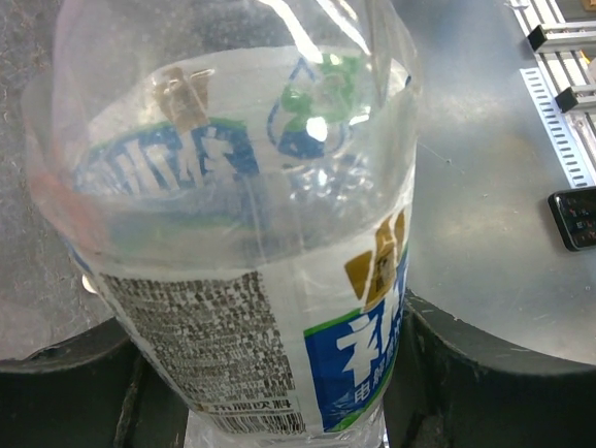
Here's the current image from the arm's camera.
Find the depth of the bottle at (257, 286). It's 2.3 in away.
Find the distance between the spot at pixel (503, 264) and the camera. Approximately 19.7 in.
Does the spot at pixel (514, 249) lie beyond 45 in of the camera? no
Quick one: depth of the spot at pixel (557, 246)? The camera is 20.6 in from the spot at pixel (557, 246).
Tell me how far into the scene the spot at pixel (103, 377) sits, measured from the camera. That's 2.7 in.
